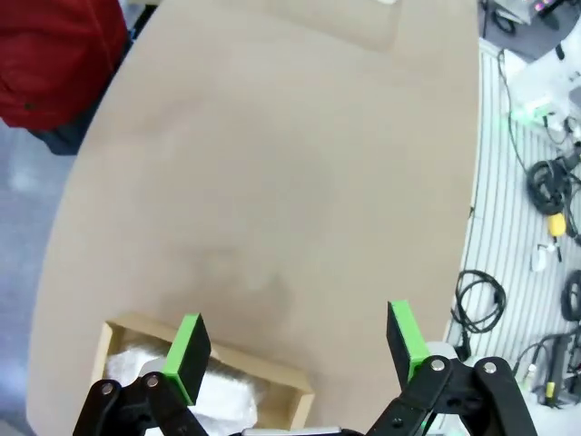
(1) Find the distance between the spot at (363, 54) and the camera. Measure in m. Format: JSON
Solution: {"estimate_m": 0.489}
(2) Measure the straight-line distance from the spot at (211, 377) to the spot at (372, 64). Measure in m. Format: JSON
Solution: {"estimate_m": 0.507}
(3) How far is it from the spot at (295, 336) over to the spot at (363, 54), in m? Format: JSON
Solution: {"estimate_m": 0.447}
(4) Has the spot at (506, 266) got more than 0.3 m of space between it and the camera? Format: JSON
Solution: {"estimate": true}
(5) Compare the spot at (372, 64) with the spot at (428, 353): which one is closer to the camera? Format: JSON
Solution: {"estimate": "spot at (428, 353)"}
